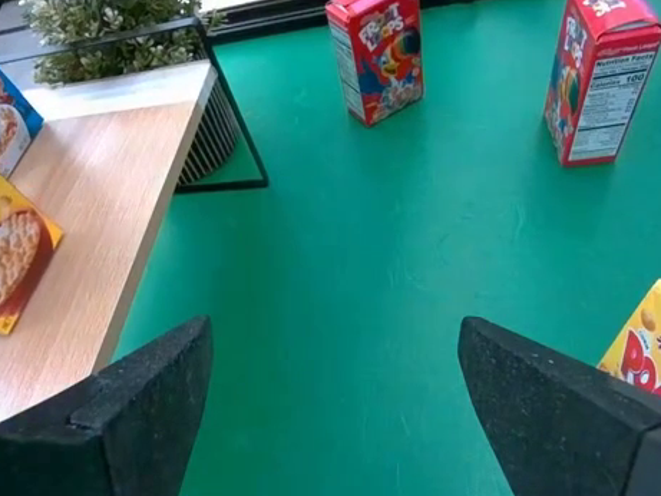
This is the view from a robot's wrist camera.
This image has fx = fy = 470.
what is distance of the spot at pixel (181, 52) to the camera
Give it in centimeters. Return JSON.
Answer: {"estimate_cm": 37.1}
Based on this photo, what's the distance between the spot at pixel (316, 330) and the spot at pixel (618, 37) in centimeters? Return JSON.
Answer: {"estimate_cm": 29.1}
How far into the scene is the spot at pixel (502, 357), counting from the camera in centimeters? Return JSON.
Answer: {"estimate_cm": 9.0}
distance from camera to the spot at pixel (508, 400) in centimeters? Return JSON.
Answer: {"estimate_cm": 8.8}
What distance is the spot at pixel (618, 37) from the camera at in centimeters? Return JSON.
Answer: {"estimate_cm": 32.1}
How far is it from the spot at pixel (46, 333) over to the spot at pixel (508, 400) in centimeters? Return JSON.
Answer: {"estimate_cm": 23.7}
